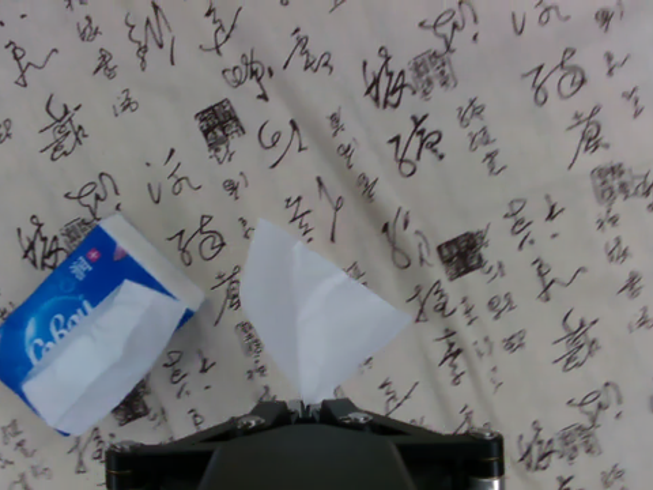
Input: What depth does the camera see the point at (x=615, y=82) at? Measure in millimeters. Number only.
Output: 449
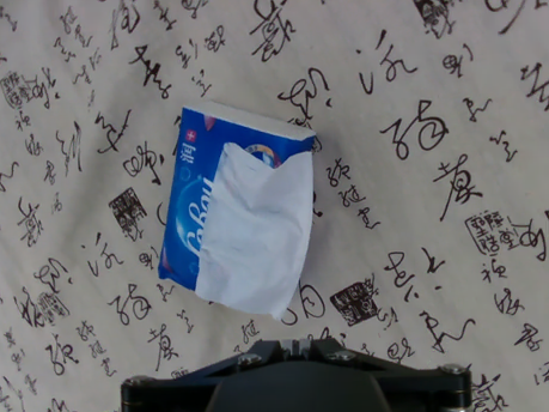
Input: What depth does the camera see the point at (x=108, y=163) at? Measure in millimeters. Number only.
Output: 477
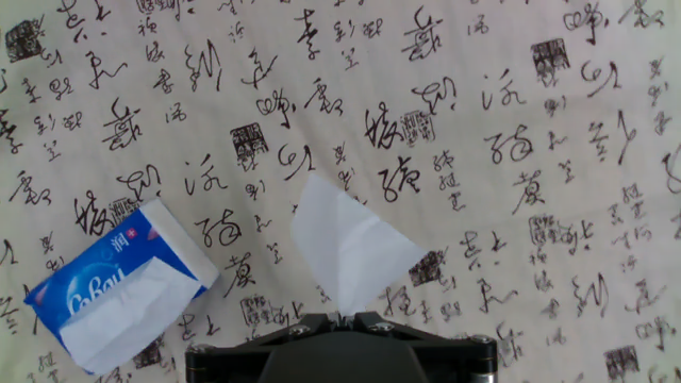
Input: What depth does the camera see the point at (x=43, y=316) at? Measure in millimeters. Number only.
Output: 414
